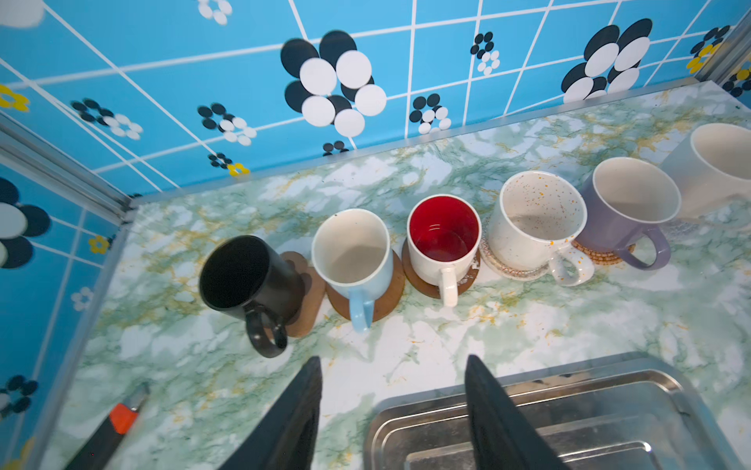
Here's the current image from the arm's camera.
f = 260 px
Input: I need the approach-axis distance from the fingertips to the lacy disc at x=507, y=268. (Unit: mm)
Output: The lacy disc at x=507, y=268: 226 millimetres.
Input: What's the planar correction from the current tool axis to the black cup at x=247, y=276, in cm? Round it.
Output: It's 19 centimetres left and 13 centimetres down.
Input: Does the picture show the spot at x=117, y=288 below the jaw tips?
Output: No.
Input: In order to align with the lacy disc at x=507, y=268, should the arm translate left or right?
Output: Right, that's it.
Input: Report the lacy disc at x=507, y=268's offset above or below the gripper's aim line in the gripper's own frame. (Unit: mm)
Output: Move 129 millimetres down.
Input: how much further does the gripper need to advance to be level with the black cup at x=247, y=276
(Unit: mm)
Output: The black cup at x=247, y=276 is 216 millimetres ahead.
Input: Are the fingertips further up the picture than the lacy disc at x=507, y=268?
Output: No.
